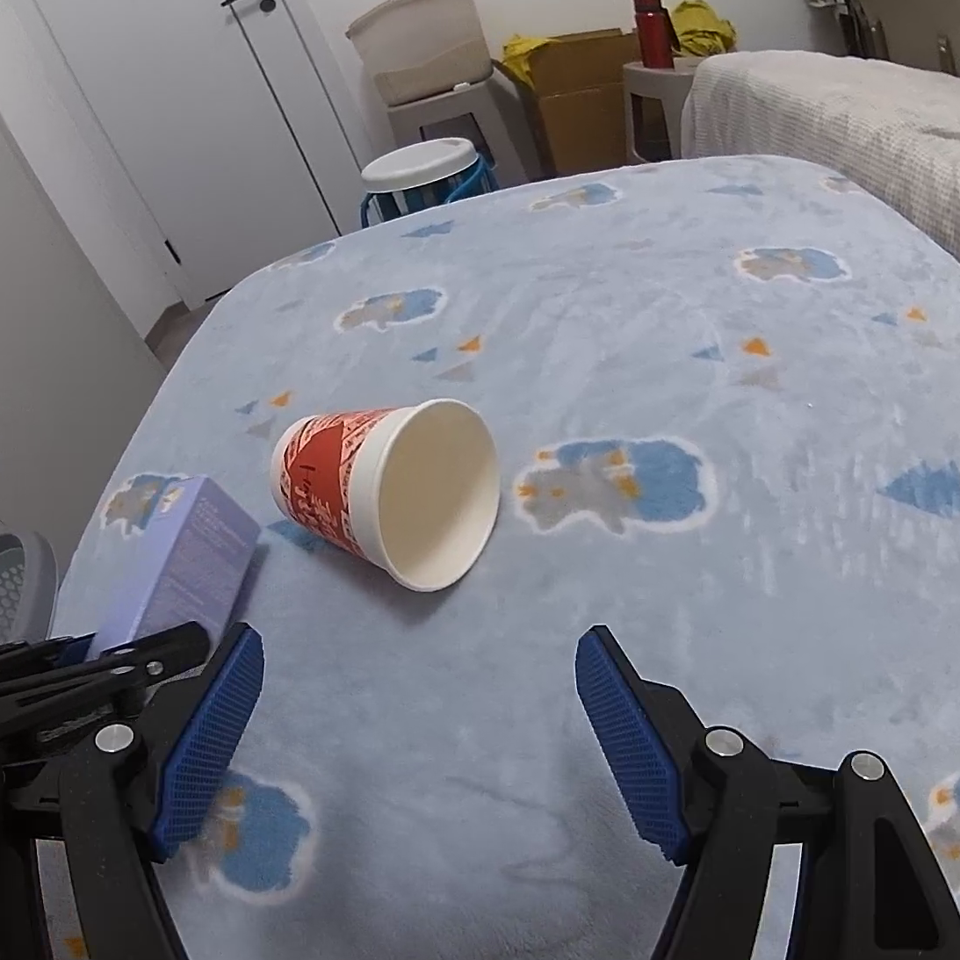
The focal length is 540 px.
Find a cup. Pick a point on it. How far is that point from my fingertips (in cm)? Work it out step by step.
Where the fingertips would meet: at (425, 642), depth ~ 12.9 cm
Cup: at (394, 490), depth ~ 18.9 cm
Forward = object depth - fingertip depth = 18.9 - 12.9 = 6.0 cm
Right of the fingertips ~ -1.0 cm
Down from the fingertips ~ -3.8 cm
Straight-line distance = sqrt(forward**2 + right**2 + down**2) = sqrt(6.0**2 + (-1.0)**2 + (-3.8)**2) = 7.2 cm
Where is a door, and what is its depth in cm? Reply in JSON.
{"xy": [210, 82], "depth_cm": 126.4}
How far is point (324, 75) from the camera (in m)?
1.281
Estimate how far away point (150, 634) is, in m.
0.185
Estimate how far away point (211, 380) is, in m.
0.414
